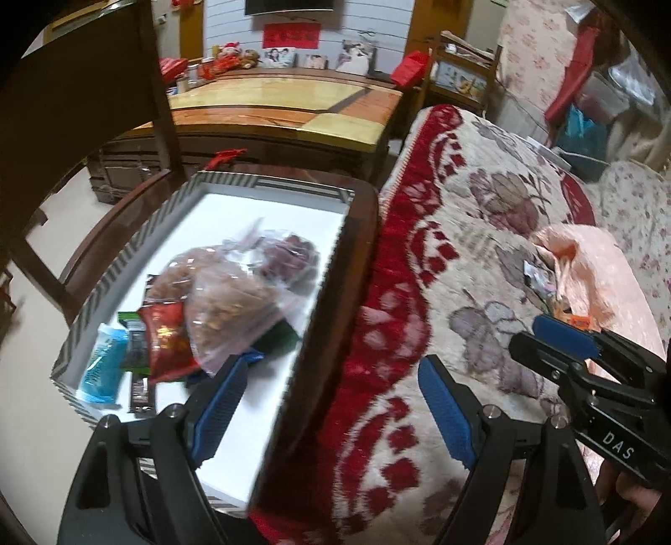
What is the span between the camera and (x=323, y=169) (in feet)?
1.759

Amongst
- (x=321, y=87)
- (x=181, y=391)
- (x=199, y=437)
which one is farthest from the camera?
(x=321, y=87)

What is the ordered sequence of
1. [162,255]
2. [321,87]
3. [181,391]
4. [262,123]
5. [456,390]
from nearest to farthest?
[456,390], [181,391], [162,255], [262,123], [321,87]

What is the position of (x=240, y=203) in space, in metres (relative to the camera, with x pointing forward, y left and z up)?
(0.313, 0.122, 0.113)

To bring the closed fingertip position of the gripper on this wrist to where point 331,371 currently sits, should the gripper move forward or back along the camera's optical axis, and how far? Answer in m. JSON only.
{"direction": "forward", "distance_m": 0.076}

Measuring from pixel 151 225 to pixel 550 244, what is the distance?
2.104 ft

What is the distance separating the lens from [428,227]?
340 millimetres

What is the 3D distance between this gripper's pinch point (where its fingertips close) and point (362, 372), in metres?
0.103

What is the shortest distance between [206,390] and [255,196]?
0.289m

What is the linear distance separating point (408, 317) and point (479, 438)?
0.193 meters

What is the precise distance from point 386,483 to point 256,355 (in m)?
0.146

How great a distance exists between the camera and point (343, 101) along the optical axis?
63.8 centimetres

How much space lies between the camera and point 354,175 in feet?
1.735

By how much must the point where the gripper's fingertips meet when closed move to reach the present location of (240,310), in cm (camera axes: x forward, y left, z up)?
(3.1, 6.0, 2.1)

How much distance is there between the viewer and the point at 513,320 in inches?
10.24

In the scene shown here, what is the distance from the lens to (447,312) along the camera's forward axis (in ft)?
0.845

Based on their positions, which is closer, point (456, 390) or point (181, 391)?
point (456, 390)

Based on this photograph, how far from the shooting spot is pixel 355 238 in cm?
29.2

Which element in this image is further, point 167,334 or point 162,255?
point 162,255

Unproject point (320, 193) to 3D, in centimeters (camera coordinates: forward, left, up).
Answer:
(29.5, 1.4, 11.6)

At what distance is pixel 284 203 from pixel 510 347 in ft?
0.964

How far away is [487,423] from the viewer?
6.5 cm

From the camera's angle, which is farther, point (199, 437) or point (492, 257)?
point (492, 257)

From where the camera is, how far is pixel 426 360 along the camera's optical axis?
0.352 feet

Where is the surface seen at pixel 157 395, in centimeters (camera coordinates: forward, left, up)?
(16.6, 14.5, -8.8)

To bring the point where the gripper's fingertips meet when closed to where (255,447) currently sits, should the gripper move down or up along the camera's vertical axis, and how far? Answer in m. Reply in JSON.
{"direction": "down", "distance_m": 0.080}

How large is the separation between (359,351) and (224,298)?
0.433 feet
